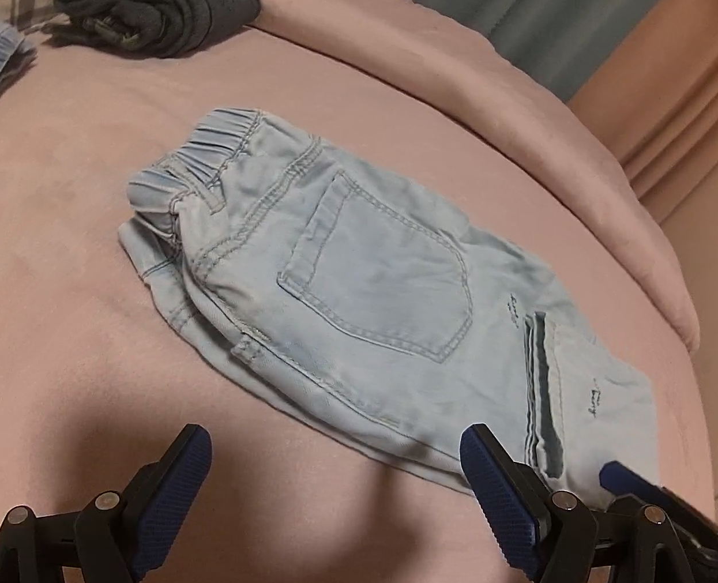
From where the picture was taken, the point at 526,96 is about 67.1 cm away.
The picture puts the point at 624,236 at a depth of 50.0 cm.
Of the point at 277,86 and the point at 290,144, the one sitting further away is the point at 277,86.
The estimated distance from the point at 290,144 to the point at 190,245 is 9.0 cm.
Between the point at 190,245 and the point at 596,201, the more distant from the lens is the point at 596,201.
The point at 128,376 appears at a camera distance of 12.9 cm.
